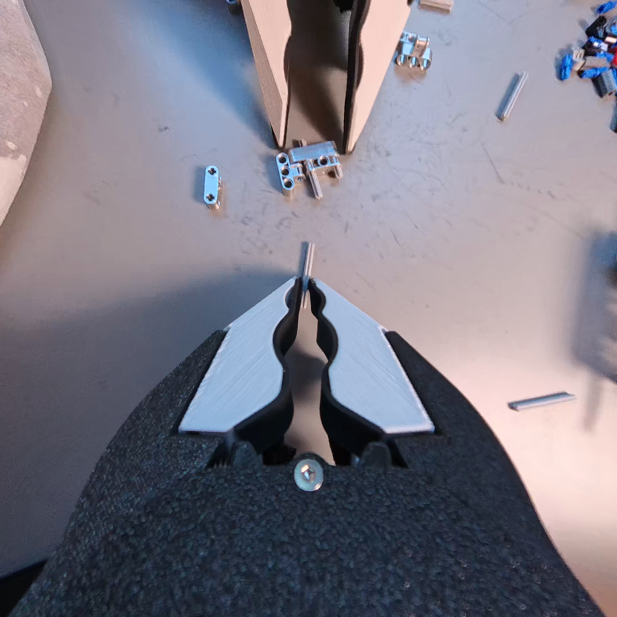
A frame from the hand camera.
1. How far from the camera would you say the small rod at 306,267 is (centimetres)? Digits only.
15.5
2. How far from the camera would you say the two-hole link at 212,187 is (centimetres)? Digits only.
15.0
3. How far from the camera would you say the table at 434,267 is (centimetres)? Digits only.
16.3
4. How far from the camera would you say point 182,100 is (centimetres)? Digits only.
16.3
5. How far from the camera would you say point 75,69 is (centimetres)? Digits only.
15.9
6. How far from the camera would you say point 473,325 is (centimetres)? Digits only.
16.1
